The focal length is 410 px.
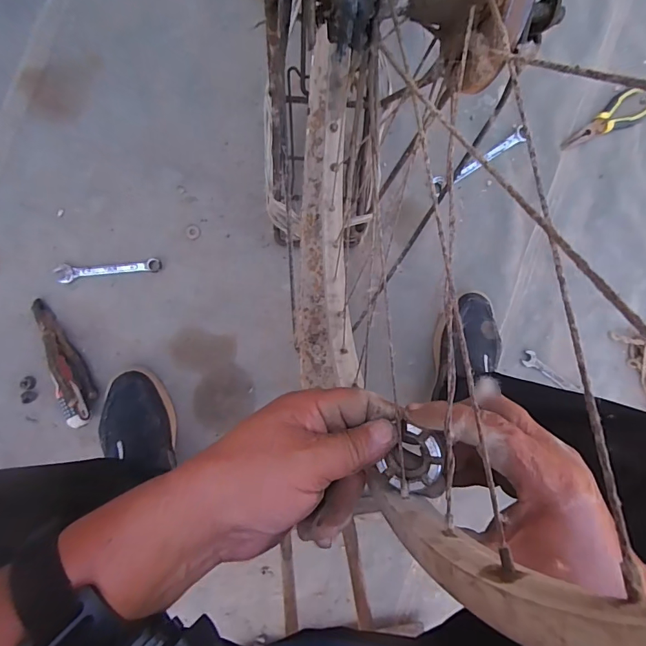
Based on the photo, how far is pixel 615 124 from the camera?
68.4cm

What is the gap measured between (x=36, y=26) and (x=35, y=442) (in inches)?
22.79

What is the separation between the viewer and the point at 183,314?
0.616 m

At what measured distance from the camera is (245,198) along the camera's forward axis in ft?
2.089

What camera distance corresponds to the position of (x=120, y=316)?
1.999 feet

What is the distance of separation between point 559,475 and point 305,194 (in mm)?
458

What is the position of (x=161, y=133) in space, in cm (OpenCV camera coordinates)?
(-23.8, -27.8, 59.8)

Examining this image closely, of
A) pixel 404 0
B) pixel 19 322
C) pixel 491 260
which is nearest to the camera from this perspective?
pixel 404 0

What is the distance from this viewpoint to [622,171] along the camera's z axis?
710 mm

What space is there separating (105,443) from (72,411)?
65 mm

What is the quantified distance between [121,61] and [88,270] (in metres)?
0.303

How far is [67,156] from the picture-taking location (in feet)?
1.894

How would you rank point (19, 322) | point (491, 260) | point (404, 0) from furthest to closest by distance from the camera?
point (491, 260) → point (19, 322) → point (404, 0)

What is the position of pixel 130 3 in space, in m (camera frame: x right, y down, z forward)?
(-0.274, -0.455, 0.580)

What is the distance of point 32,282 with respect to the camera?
580 mm

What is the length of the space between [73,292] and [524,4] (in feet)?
2.040

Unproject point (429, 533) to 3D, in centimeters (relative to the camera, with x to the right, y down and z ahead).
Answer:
(5.0, 9.9, 19.0)

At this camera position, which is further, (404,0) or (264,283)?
(264,283)

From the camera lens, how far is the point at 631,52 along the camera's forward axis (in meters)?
0.701

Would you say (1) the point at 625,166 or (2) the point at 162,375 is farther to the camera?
(1) the point at 625,166

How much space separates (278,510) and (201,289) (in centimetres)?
47.1

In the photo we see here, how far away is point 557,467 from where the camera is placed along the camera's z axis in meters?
0.207

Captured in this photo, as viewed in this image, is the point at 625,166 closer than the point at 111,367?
No
